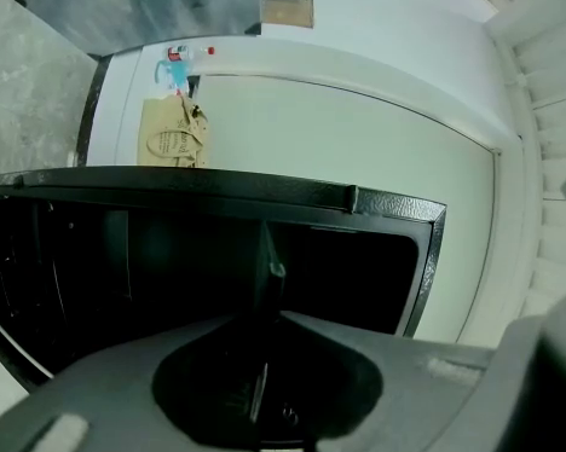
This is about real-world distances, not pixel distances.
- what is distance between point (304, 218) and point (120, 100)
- 855 mm
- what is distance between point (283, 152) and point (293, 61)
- 431 mm
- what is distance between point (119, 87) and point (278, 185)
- 868 mm
